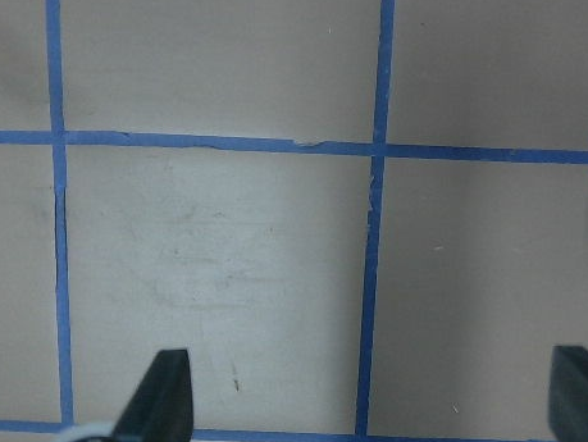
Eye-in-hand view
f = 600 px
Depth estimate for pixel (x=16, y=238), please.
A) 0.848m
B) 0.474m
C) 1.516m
B
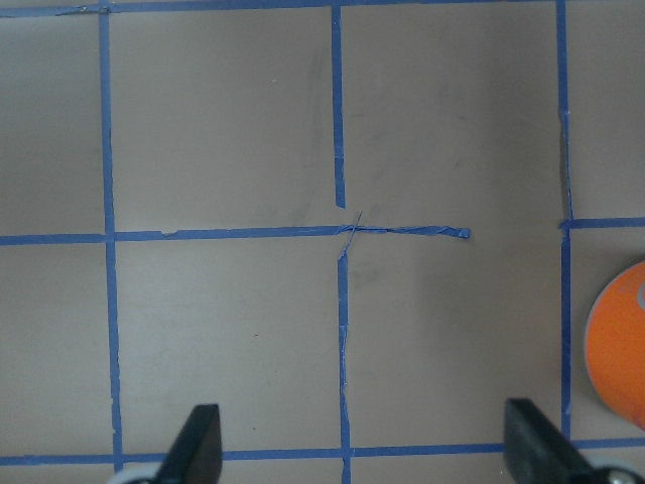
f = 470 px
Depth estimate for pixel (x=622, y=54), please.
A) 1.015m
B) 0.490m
B
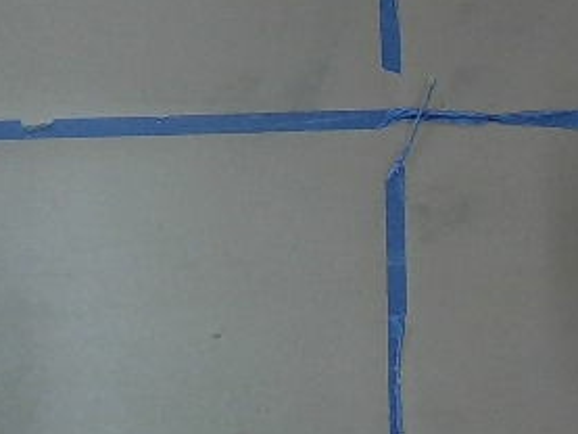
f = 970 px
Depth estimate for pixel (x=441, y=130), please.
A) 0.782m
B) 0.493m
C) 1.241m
B
